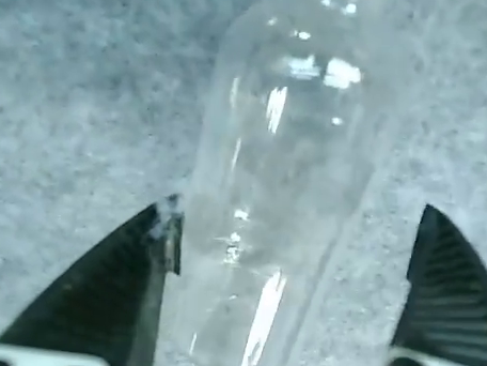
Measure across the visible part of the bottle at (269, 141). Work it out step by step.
Real size ≈ 4.9 cm
Endpoints: (204, 125), (374, 167)
Size in the image = √((374 - 204)² + (167 - 125)²) = 175 px
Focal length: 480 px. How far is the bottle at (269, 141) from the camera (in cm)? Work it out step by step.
Depth = focal length · real size / size in the image = 480 · 4.9 / 175 = 13.4 cm
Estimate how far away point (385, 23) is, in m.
0.12
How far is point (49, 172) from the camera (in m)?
0.15
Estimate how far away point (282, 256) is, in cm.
14.3
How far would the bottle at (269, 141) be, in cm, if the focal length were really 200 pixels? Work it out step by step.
Depth = focal length · real size / size in the image = 200 · 4.9 / 175 = 5.6 cm
